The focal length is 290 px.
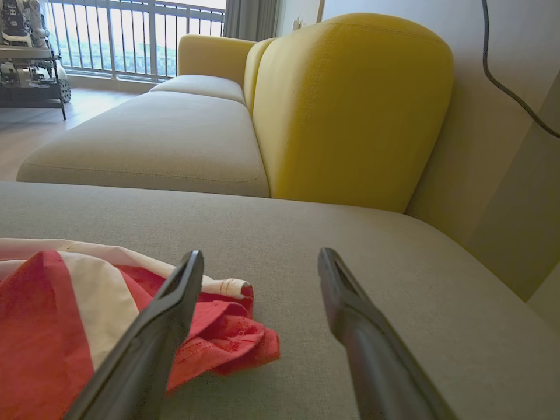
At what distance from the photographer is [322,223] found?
433mm

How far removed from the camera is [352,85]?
1.847 ft

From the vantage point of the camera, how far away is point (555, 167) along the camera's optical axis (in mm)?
498

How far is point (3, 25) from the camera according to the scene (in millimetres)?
2125

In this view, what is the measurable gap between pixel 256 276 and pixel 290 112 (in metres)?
0.446

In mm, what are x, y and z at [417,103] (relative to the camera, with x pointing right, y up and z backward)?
(262, 202, -585)

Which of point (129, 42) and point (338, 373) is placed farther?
point (129, 42)

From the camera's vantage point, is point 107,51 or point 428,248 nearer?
point 428,248

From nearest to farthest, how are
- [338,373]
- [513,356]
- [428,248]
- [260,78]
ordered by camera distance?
[338,373], [513,356], [428,248], [260,78]

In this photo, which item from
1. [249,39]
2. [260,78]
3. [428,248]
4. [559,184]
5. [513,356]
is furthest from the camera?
[249,39]

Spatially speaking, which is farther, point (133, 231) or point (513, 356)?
point (133, 231)

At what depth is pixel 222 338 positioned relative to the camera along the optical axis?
17.8cm

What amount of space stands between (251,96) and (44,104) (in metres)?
1.852

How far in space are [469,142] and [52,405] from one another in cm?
68.4

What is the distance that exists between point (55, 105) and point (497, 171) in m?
2.883

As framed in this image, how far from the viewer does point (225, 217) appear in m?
0.393

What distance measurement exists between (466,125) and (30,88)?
3.147 metres

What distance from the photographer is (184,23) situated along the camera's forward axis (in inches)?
136.26

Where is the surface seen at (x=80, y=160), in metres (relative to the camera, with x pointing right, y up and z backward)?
(-0.431, 0.109, -0.595)

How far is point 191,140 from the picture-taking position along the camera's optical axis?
77.4 cm

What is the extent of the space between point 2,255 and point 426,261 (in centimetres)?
46.2

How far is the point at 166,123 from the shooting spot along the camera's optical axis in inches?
35.05

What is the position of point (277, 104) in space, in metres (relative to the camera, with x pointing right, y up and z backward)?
(-0.008, 0.285, -0.807)
